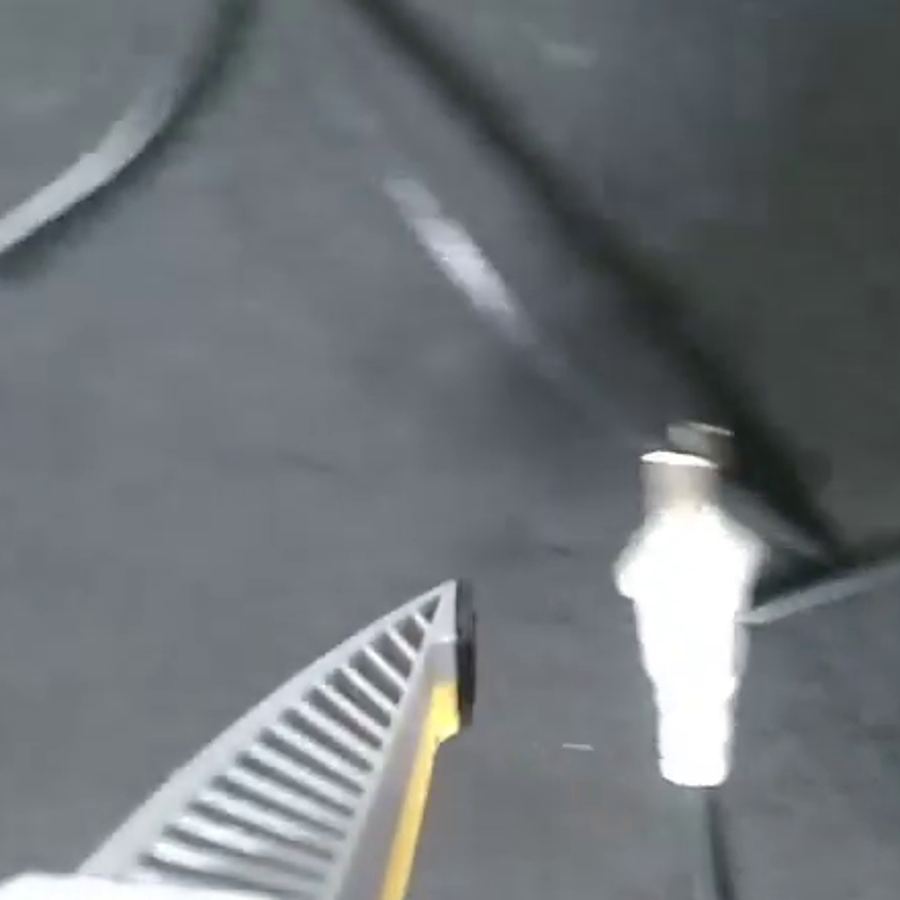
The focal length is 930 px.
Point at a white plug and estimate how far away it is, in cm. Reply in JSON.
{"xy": [686, 571], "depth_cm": 14.0}
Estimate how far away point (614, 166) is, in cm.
13.6
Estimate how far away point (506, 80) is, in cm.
13.7
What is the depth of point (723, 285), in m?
0.136
